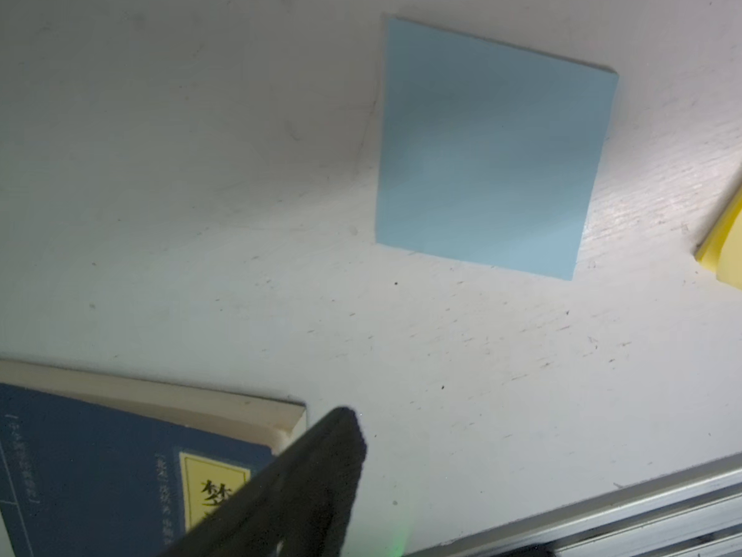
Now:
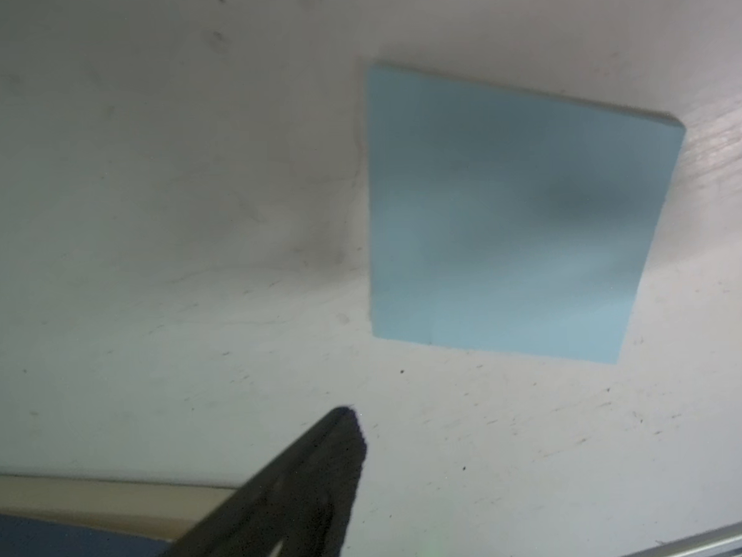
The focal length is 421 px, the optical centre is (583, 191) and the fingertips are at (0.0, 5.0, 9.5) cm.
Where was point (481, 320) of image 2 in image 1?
[462, 237]
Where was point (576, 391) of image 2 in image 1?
[540, 312]
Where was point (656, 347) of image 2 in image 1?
[605, 272]
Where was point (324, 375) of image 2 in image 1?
[332, 284]
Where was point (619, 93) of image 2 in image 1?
[571, 48]
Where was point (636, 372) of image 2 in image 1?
[590, 294]
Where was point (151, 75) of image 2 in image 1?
[234, 21]
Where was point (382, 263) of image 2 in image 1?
[387, 182]
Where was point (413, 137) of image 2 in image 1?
[418, 78]
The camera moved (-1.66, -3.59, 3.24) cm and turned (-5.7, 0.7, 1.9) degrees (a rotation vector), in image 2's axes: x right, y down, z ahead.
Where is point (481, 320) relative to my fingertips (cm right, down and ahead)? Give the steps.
In image 1: (462, 237)
Lens distortion: small
Without the rotation = (462, 237) rotated by (5.7, -0.7, -1.9) degrees = (458, 199)
Shift in y = 199 - 320 = -121 px
Pixels from centre = 199 - 191 = 8 px
Depth = (focal length * move down - pixels from centre * move ahead) / shift = (421 * (-3.59) - 8 * 3.24) / (-121) = (-1511.39 - 25.92) / (-121) = -1537.31 / (-121) = 12.7 cm
Right of the camera ≈ -3.1 cm
Down from the camera ≈ 3.7 cm
From the fingertips = (right, down, depth) - fingertips = (-3.1, 3.7, 12.7) - (0.0, 5.0, 9.5) = (-3.1, -1.3, 3.2) cm
Between the fingers? no
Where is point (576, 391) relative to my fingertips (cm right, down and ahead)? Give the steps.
In image 1: (540, 312)
Lens distortion: small
Without the rotation = (540, 312) rotated by (5.7, -0.7, -1.9) degrees = (539, 269)
Shift in y = 269 - 391 = -122 px
Pixels from centre = 269 - 191 = 78 px
Depth = (focal length * move down - pixels from centre * move ahead) / shift = (421 * (-3.59) - 78 * 3.24) / (-122) = (-1511.39 - 252.72) / (-122) = -1764.11 / (-122) = 14.5 cm
Right of the camera ≈ -0.3 cm
Down from the camera ≈ 6.4 cm
From the fingertips = (right, down, depth) - fingertips = (-0.3, 6.4, 14.5) - (0.0, 5.0, 9.5) = (-0.3, 1.4, 5.0) cm
Between the fingers? no
